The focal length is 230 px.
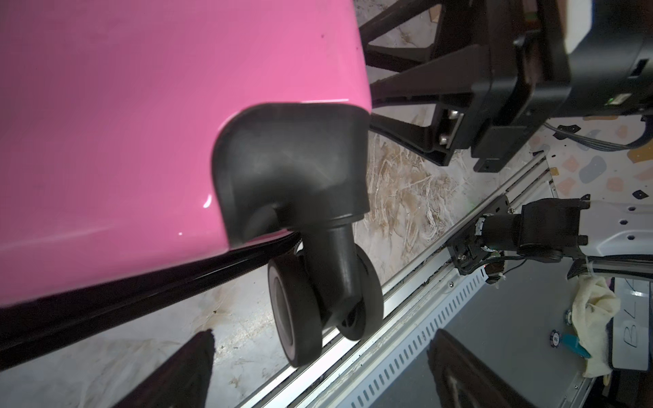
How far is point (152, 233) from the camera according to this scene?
74mm

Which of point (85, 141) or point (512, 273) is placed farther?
point (512, 273)

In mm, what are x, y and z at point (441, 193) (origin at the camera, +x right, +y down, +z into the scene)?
(225, -29, 432)

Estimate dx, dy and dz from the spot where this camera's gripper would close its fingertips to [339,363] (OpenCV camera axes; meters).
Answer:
(0.024, 0.154, 0.232)

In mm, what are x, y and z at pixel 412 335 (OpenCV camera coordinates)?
(149, 195, 382)

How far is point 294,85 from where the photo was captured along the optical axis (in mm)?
82

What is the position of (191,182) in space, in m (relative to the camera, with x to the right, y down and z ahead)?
(-0.043, -0.009, 0.075)

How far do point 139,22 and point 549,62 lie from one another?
0.520ft

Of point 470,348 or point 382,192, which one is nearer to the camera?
point 382,192

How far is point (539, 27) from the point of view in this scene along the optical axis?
106mm

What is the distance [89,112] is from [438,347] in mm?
137

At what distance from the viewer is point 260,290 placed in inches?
11.38

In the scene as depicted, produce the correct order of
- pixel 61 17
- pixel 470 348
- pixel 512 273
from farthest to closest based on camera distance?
pixel 512 273 → pixel 470 348 → pixel 61 17

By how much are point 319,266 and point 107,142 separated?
0.270 feet

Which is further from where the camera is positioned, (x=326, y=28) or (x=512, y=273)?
(x=512, y=273)

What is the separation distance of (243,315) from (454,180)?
1.414ft

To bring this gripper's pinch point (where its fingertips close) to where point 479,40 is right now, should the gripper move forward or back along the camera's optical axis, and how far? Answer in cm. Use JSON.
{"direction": "forward", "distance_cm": 2.4}

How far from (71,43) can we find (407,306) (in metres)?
0.430

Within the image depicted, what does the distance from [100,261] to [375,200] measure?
33.6 cm

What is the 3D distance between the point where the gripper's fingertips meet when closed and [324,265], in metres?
0.028

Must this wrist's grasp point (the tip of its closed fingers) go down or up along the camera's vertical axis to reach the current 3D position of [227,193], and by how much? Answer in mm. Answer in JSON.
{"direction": "up", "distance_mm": 56}

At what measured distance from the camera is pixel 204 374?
85 millimetres

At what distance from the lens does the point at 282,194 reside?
0.089 meters

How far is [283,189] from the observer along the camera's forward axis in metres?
0.088

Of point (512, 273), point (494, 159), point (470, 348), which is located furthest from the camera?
point (512, 273)

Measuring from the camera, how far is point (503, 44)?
10.5cm

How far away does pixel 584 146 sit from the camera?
21.67 inches
